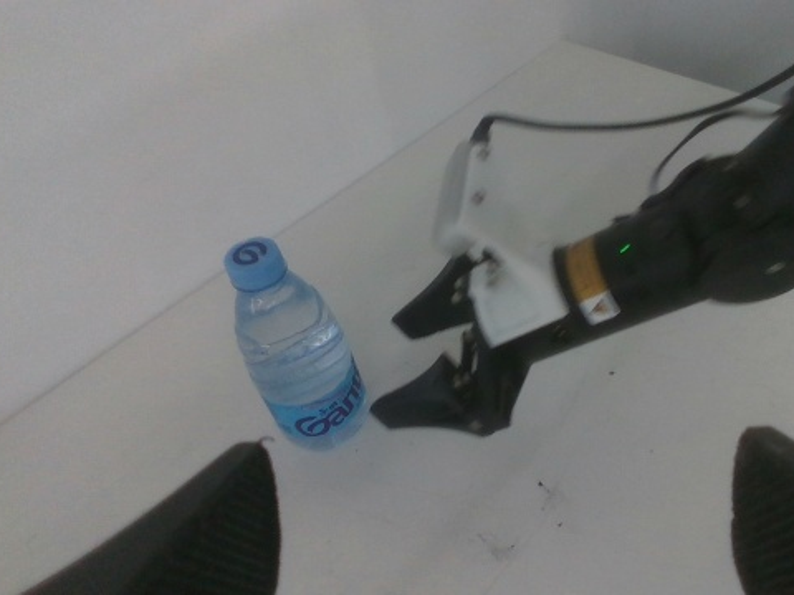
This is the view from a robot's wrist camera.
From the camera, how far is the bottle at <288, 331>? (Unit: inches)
roughly 17.2 in
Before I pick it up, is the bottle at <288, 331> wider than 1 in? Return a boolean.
true
